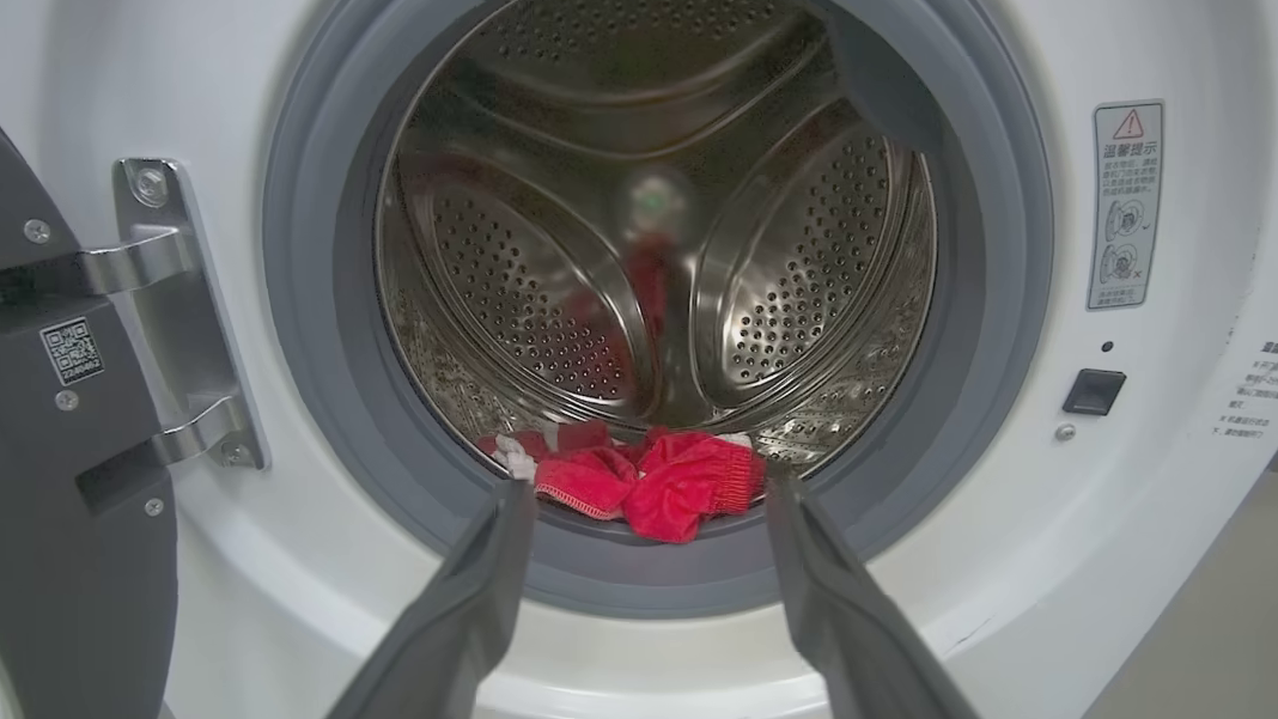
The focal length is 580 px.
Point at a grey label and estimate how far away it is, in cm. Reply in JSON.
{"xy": [1130, 123], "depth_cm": 21.1}
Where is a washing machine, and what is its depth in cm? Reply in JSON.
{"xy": [529, 270], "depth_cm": 61.2}
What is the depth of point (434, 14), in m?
0.195
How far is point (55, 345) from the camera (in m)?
0.190
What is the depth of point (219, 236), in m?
0.235
